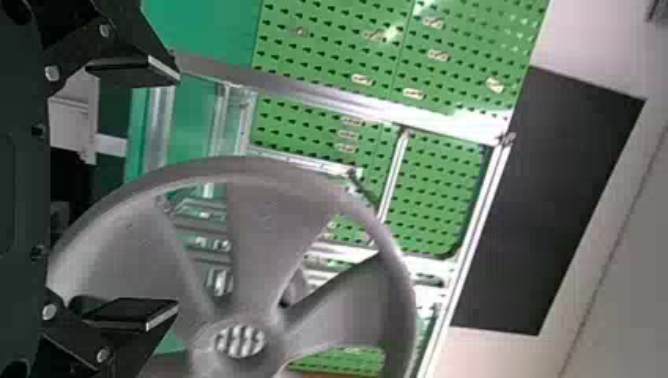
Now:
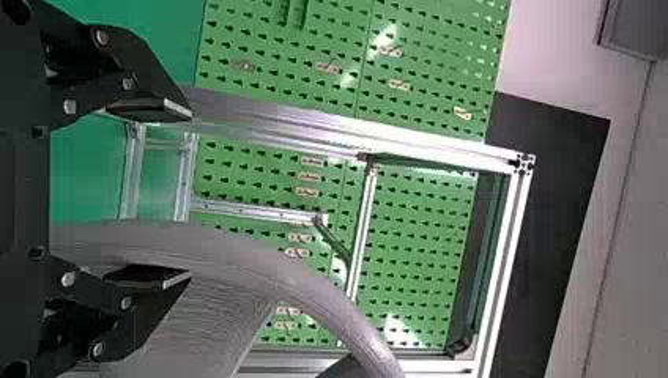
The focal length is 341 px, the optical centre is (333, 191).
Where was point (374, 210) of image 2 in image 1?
[402, 168]
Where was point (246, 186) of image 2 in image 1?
[293, 139]
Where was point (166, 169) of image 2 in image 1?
[231, 120]
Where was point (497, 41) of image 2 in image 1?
[537, 16]
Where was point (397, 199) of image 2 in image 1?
[424, 160]
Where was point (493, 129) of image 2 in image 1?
[523, 102]
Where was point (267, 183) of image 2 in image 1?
[311, 137]
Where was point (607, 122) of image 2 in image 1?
[642, 101]
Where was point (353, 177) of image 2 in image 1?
[387, 137]
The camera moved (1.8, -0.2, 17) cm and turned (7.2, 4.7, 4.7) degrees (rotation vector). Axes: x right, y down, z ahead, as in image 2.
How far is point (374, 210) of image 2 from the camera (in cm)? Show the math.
Match in image 1: (402, 168)
Lens distortion: small
Without the rotation = (402, 168) rotated by (-7.2, -4.7, -4.7) degrees = (373, 207)
Disparity in y = 207 - 210 = -3 px, too small to triangulate
Depth ≈ 115.7 cm
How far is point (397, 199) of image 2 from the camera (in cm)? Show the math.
Match in image 1: (424, 160)
Lens distortion: small
Without the rotation = (424, 160) rotated by (-7.2, -4.7, -4.7) degrees = (393, 197)
Disparity in x = 393 - 397 = -4 px, too small to triangulate
Depth ≈ 117.2 cm
